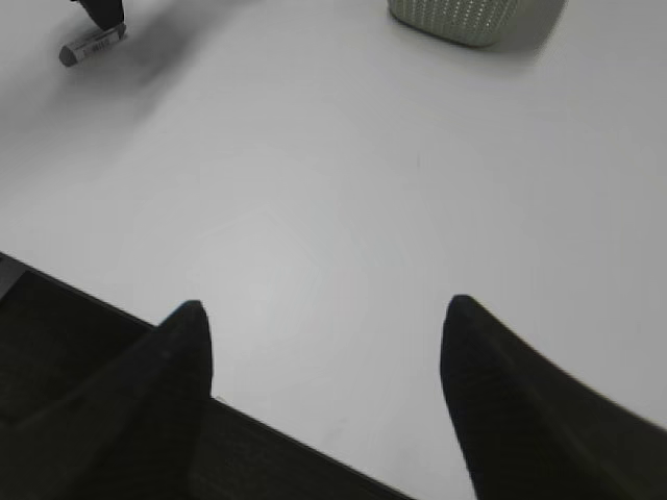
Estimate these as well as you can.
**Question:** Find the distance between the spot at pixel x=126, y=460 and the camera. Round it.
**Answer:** 7 centimeters or so.

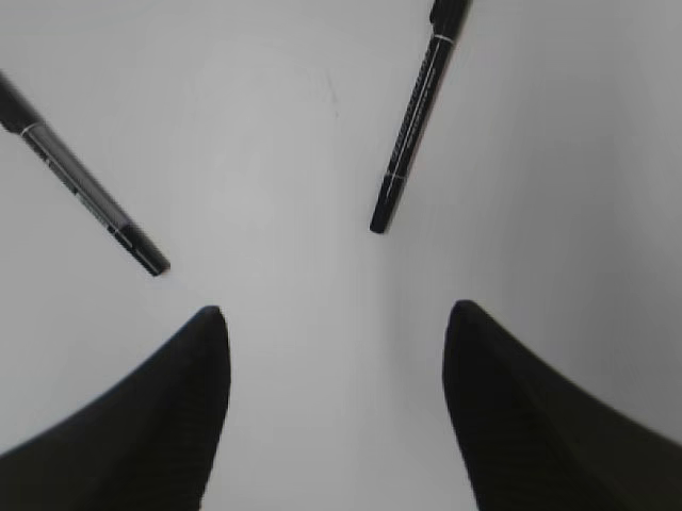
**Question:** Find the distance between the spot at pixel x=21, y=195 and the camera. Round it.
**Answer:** 26 centimeters or so.

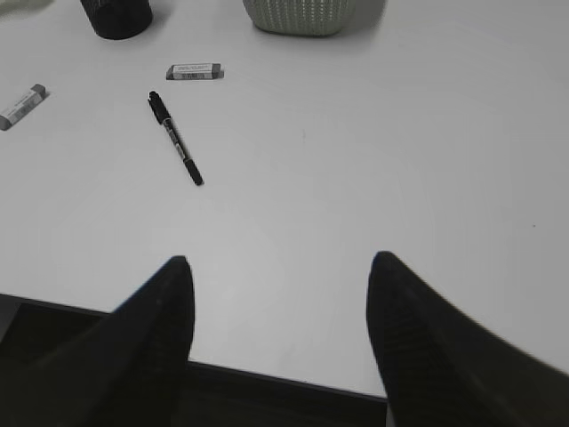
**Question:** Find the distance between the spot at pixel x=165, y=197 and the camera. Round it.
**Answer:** 42 centimeters or so.

